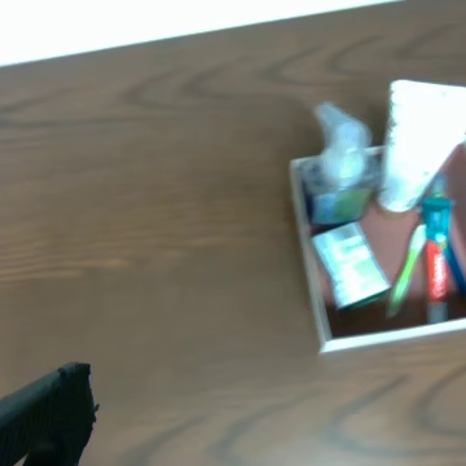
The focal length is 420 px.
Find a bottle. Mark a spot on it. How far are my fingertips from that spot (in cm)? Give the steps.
Where the fingertips would meet: at (281, 383), depth ≈ 9.5 cm
Bottle: at (341, 174), depth ≈ 39.9 cm
Forward = object depth − fingertip depth = 39.9 − 9.5 = 30.4 cm
Right of the fingertips ≈ 5.3 cm
Down from the fingertips ≈ -9.1 cm
Distance = √(forward² + right² + down²) = √(30.4² + 5.3² + (-9.1)²) = 32.2 cm
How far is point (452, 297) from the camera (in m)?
0.475
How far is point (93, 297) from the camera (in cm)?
49.0
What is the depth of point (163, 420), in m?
0.438
